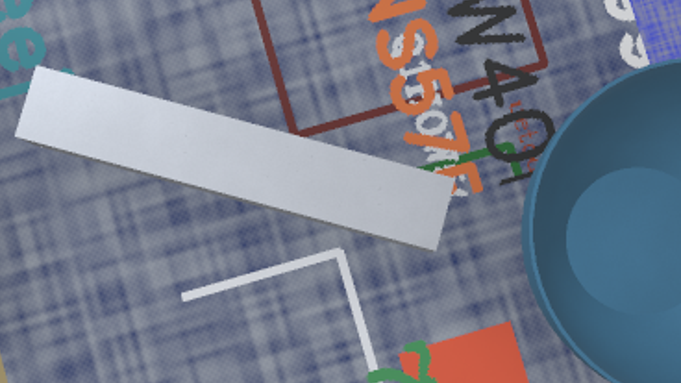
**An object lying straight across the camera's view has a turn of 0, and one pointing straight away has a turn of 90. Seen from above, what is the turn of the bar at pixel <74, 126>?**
about 15°

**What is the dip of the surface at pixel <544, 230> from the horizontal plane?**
about 51°

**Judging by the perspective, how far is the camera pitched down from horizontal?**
about 84°

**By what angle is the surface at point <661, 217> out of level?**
about 0°

